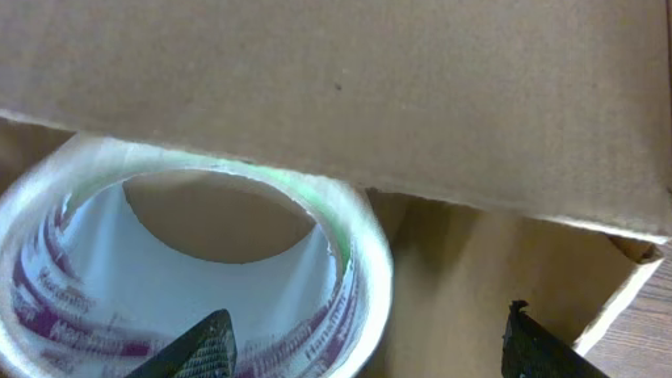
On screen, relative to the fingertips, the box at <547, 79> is higher.
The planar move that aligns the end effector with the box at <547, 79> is 2.9 cm right and 5.7 cm up.
